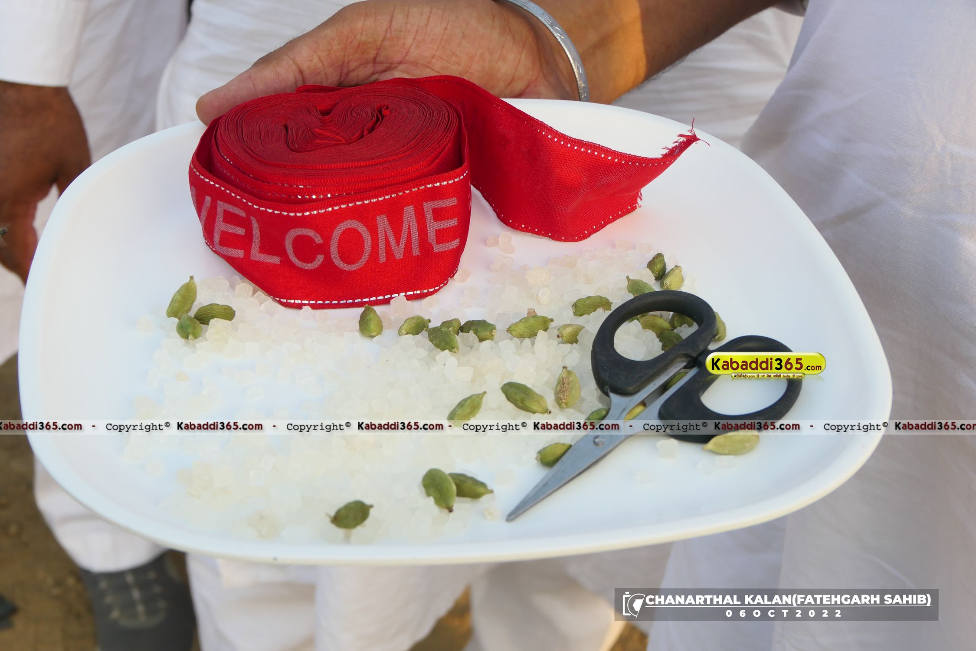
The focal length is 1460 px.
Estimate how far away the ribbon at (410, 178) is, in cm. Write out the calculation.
Edges: (188, 178), (698, 139)
Actual span ~ 20.0 cm
Span in pixels = sqrt((698 - 188)**2 + (178 - 139)**2) = 511 px
Depth = focal length * actual span / span in pixels = 1460 * 20.0 / 511 = 57.1 cm
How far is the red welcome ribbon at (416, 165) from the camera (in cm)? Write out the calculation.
Edges: (188, 184), (698, 139)
Actual span ~ 20.0 cm
Span in pixels = sqrt((698 - 188)**2 + (184 - 139)**2) = 512 px
Depth = focal length * actual span / span in pixels = 1460 * 20.0 / 512 = 57.0 cm
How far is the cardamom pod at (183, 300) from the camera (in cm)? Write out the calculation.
Edges: (192, 275), (170, 317)
Actual span ~ 1.7 cm
Span in pixels = sqrt((192 - 170)**2 + (317 - 275)**2) = 47 px
Depth = focal length * actual span / span in pixels = 1460 * 1.7 / 47 = 52.8 cm
